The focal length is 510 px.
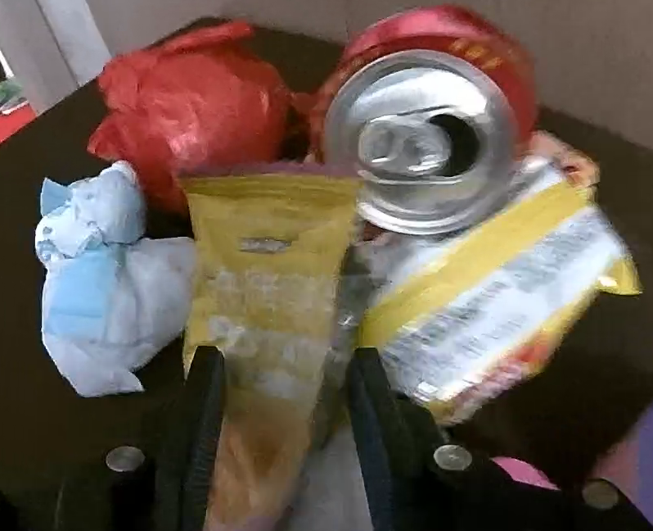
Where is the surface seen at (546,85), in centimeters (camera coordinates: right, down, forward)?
(11.7, -9.2, 23.4)

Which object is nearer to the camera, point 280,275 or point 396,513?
point 396,513

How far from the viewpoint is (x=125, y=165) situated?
191 millimetres

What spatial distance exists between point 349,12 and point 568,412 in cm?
27.0

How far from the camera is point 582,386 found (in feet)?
0.47

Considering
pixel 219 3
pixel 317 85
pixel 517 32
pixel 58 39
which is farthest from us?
pixel 58 39

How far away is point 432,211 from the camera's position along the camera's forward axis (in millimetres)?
139

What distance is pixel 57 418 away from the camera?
16.4cm

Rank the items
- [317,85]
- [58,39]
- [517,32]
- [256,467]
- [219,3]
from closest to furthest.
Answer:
[256,467] → [517,32] → [317,85] → [219,3] → [58,39]

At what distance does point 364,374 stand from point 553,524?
5.4 centimetres

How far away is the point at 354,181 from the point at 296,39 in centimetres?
25.9

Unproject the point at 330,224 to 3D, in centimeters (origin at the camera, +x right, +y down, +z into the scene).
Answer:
(0.1, -0.9, 11.5)

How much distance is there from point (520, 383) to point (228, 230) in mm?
102

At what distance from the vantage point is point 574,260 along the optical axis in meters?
0.13

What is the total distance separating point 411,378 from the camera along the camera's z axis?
126mm

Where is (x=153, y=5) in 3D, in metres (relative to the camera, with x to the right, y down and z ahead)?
(-0.183, -0.280, 0.466)

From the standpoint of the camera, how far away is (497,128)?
127mm

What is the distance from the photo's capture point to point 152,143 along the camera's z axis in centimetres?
19.5

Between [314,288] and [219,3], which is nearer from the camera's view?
[314,288]

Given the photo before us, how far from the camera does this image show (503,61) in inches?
5.14

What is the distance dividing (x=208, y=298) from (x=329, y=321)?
0.108 feet

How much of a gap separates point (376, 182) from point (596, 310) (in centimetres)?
9.4

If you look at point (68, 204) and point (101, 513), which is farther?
point (68, 204)
